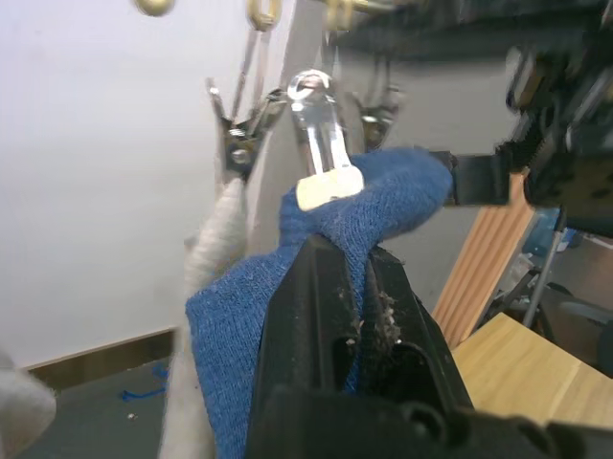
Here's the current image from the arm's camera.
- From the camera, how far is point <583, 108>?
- 4.2 in
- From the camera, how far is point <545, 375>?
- 15.5 in
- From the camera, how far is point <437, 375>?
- 2.4 in
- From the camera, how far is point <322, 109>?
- 5.3 in
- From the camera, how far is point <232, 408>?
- 3.3 in
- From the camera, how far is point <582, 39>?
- 3.9 in
